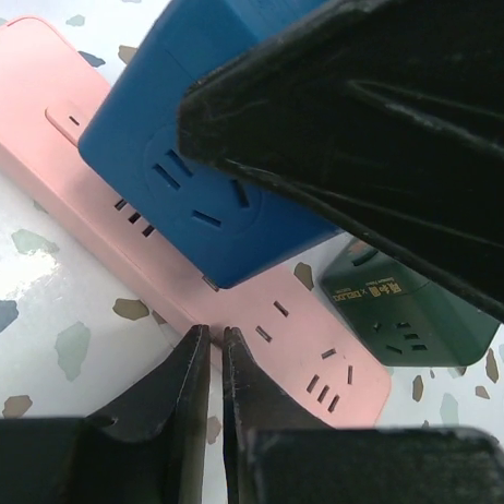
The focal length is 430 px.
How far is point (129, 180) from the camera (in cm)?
10.6
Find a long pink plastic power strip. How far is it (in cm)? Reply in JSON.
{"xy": [298, 349], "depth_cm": 16.6}
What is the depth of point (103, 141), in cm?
10.3
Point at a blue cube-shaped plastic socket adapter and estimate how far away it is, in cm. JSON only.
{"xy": [172, 164], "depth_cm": 9.8}
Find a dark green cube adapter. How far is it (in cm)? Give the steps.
Position in the image: (407, 316)
Edge pixels: (323, 274), (475, 362)
Span in the image = sqrt((475 - 323)**2 + (362 - 274)**2) = 176 px
Real span ~ 7.3 cm
Depth = focal length * real span / span in the image = 430 * 7.3 / 176 = 17.8 cm
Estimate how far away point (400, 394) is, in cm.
22.2
